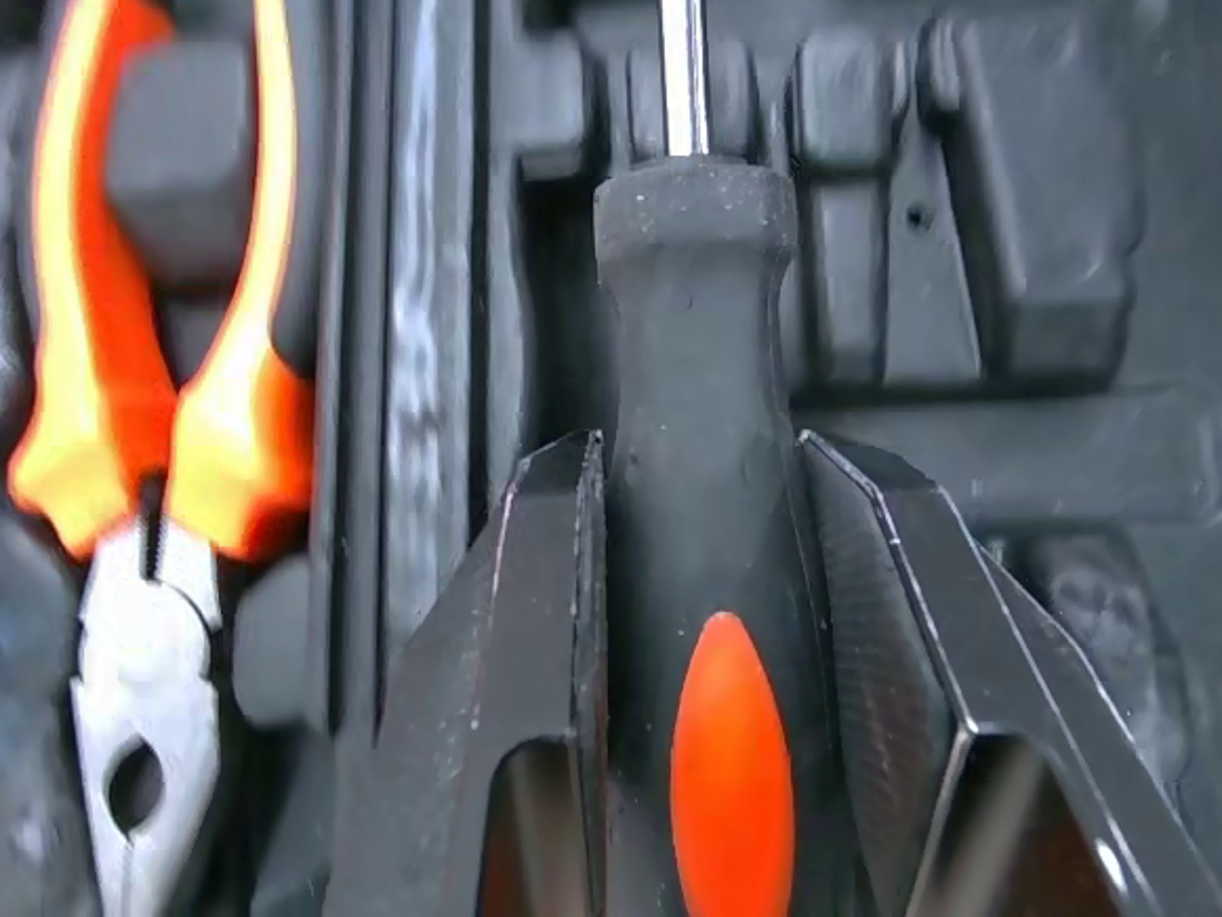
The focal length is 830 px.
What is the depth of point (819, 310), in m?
0.118
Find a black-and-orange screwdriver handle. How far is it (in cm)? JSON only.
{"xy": [238, 491], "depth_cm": 11.2}
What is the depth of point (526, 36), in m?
0.119
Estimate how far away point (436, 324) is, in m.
0.109
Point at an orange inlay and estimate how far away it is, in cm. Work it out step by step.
Pixel: (732, 821)
Edges: (671, 764), (789, 764)
Size in pixels = 789 − 671 = 118 px
Physical size ≈ 1.0 cm
Distance from the camera = focal length × physical size ÷ size in pixels = 830 × 1.0 ÷ 118 = 7.0 cm
